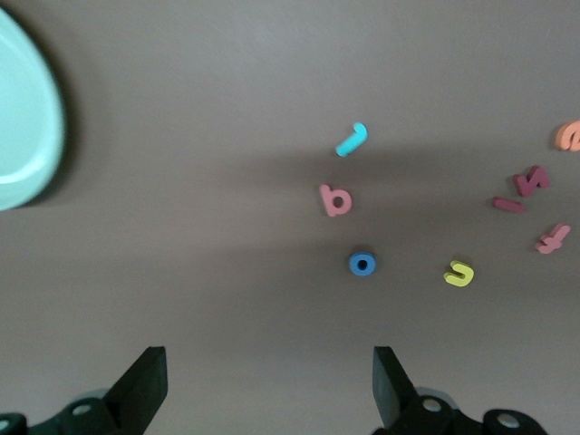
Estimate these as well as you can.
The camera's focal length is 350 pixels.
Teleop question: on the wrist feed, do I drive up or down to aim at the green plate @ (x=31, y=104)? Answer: up
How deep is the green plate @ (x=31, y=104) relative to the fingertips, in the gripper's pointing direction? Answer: 6.4 in
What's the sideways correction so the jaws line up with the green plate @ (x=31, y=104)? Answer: left by 8.9 in
